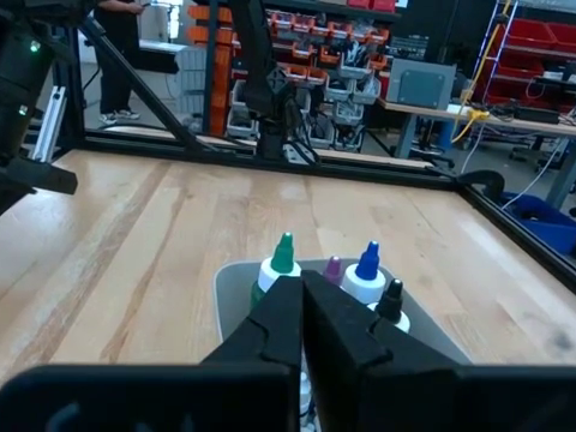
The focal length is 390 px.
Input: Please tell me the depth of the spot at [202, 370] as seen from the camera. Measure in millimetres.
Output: 35mm
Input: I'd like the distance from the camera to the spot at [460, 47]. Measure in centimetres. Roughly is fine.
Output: 390cm
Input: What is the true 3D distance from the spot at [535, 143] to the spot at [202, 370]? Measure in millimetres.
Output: 4451mm
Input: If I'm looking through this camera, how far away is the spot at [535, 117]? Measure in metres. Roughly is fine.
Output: 2.42m
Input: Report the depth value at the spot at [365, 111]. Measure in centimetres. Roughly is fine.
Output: 222cm
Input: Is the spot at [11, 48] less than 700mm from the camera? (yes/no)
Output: yes
